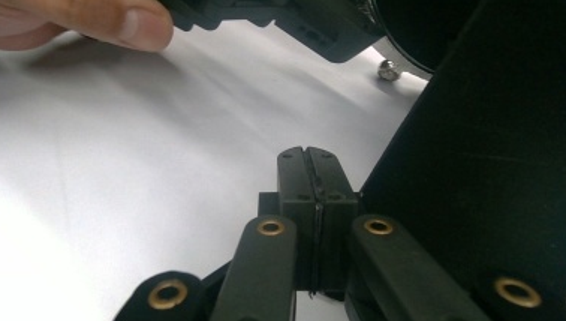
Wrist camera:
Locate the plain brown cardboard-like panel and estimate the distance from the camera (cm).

I don't see the plain brown cardboard-like panel anywhere in the frame.

